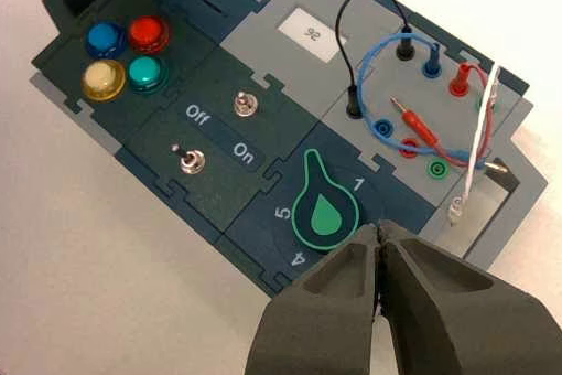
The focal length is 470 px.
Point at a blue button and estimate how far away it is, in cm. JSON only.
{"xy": [105, 45], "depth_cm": 35.1}
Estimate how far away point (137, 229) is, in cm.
40.5
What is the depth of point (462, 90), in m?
0.325
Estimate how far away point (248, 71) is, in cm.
34.6
